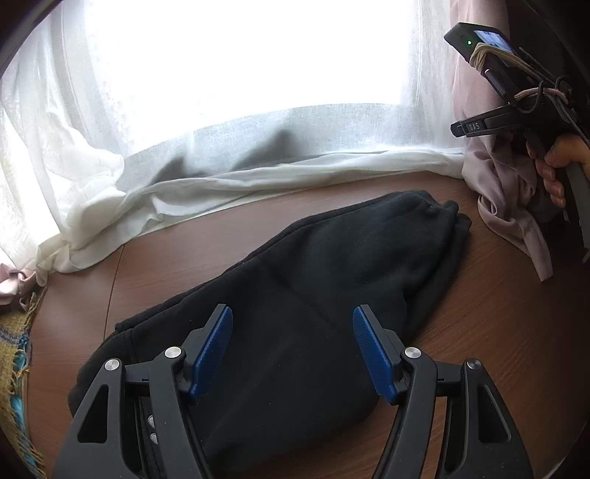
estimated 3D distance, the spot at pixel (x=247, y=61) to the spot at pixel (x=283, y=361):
36.4 cm
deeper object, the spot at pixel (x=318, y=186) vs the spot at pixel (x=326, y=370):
The spot at pixel (x=318, y=186)
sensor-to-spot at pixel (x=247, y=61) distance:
23.2 cm
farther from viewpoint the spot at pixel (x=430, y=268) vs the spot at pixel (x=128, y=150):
The spot at pixel (x=128, y=150)
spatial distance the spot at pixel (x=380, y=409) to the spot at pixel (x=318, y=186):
32.1 cm
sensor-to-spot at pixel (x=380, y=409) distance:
14.7 cm
